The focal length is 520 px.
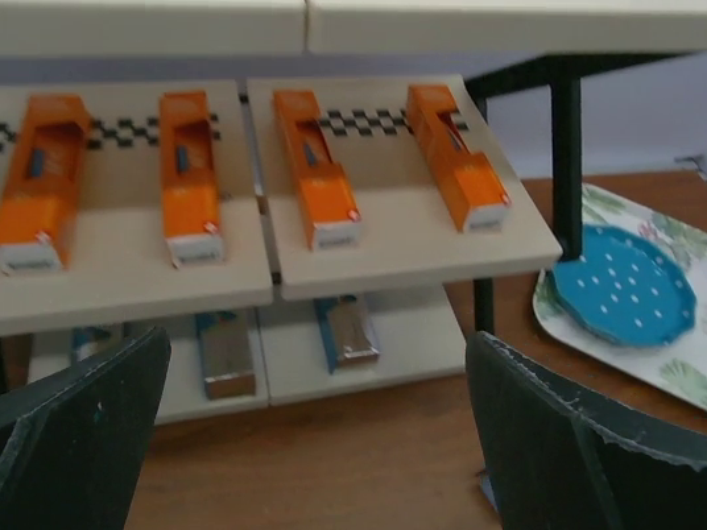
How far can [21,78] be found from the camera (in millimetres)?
525

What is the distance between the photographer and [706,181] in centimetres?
91.0

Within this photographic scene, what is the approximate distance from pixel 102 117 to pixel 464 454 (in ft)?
1.576

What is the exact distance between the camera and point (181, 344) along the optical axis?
21.30 inches

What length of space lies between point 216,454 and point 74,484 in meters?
0.446

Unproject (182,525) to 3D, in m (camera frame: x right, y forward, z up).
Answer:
(-0.156, 0.467, -0.238)

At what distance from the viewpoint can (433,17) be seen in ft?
0.711

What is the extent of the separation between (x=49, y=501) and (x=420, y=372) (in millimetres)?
500

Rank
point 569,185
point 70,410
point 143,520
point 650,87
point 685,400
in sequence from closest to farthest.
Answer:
1. point 70,410
2. point 569,185
3. point 143,520
4. point 685,400
5. point 650,87

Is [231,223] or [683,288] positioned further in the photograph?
[683,288]

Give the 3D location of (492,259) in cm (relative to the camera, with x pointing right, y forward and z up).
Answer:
(10.8, 40.2, 0.5)

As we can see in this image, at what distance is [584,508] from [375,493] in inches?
18.48

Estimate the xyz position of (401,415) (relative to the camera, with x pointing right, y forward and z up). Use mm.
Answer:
(52, 560, -163)

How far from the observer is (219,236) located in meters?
0.339

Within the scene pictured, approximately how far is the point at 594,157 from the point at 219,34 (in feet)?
2.695

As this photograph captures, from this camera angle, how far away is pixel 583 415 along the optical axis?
0.281ft

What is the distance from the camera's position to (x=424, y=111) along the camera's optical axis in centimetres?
45.8

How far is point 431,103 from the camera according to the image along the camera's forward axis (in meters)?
0.465

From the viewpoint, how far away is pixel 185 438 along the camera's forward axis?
0.511 m

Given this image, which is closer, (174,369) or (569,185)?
(569,185)

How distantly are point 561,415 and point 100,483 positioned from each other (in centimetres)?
9.1

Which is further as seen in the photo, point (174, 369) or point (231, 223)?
point (174, 369)

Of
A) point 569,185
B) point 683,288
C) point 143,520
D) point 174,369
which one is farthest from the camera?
point 683,288
